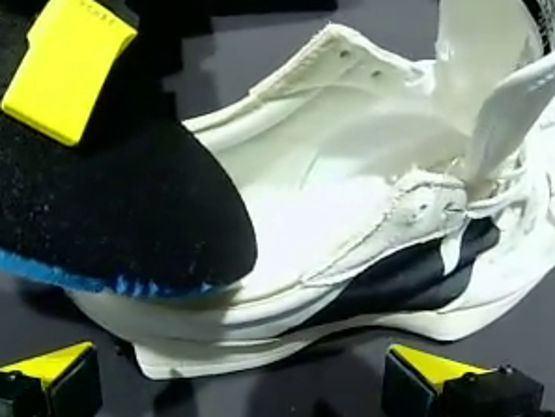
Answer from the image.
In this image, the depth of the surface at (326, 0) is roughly 35.2 centimeters.
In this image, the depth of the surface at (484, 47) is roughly 11.3 centimeters.
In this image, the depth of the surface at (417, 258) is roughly 13.1 centimeters.
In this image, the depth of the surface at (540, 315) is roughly 19.1 centimeters.
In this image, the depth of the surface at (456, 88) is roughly 13.5 centimeters.
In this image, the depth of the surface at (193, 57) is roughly 30.5 centimeters.
